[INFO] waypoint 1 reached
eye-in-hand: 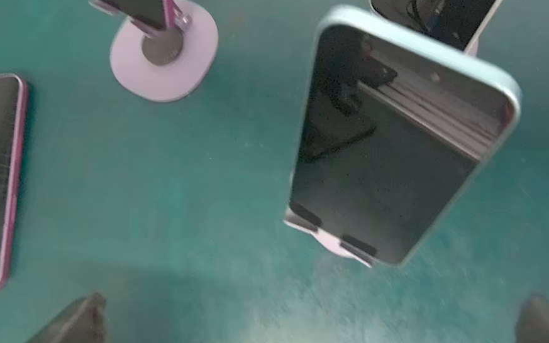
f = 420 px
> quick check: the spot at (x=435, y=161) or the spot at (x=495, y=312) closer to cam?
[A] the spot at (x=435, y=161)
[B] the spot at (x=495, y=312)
A
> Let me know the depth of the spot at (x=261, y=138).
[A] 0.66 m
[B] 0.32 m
B
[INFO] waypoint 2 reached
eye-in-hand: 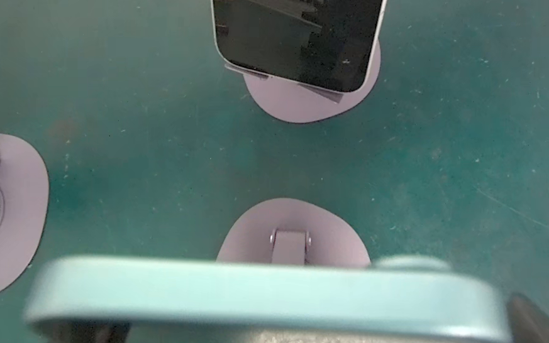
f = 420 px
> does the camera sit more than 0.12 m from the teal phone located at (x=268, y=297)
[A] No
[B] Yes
A
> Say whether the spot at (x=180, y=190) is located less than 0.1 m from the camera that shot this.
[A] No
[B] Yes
A
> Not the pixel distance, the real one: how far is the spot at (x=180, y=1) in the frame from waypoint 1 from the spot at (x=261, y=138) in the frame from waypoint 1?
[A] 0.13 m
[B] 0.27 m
A
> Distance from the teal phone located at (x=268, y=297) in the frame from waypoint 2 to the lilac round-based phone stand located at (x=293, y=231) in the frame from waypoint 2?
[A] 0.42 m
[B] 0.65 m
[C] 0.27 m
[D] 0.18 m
D
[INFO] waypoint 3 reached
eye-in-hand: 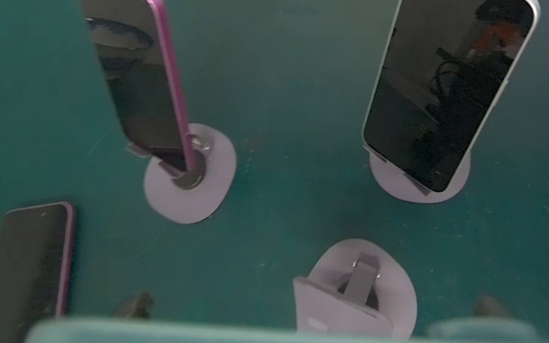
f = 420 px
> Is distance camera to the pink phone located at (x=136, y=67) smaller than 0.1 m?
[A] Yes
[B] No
B
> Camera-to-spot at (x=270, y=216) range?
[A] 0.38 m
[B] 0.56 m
A
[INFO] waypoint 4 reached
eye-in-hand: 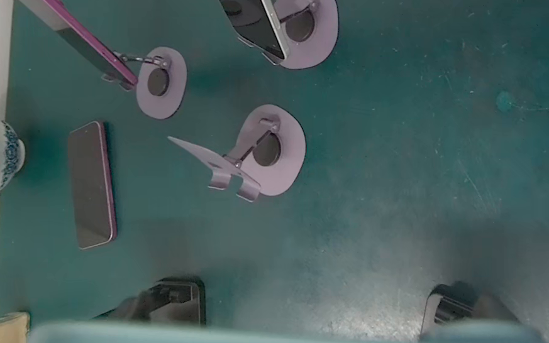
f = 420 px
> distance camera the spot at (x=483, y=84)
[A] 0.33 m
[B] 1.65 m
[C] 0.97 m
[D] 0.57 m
A
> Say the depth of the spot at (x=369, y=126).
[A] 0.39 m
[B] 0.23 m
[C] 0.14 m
A
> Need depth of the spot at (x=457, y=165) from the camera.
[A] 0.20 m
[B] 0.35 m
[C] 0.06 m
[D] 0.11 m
B
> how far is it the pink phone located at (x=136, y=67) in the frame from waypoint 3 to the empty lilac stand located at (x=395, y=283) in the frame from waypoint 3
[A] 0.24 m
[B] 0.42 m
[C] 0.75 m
A
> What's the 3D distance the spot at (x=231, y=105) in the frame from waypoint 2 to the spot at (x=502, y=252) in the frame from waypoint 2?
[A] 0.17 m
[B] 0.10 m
A
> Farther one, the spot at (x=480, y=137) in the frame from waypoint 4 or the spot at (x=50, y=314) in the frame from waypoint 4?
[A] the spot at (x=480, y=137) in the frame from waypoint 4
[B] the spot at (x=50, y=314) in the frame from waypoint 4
B
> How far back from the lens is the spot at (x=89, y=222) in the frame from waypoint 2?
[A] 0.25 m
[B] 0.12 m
A
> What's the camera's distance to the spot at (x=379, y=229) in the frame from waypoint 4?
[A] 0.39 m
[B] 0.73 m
A
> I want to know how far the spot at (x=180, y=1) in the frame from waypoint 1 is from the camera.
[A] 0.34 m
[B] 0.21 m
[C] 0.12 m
A
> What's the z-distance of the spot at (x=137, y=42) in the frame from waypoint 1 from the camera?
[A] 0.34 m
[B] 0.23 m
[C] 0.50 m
A
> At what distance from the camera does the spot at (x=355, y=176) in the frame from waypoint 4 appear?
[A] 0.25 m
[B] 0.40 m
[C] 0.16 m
B
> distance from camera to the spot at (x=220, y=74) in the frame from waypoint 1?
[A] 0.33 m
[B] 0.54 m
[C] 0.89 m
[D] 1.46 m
A
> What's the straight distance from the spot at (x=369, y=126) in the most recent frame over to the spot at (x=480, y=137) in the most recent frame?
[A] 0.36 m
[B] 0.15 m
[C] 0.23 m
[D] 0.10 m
D
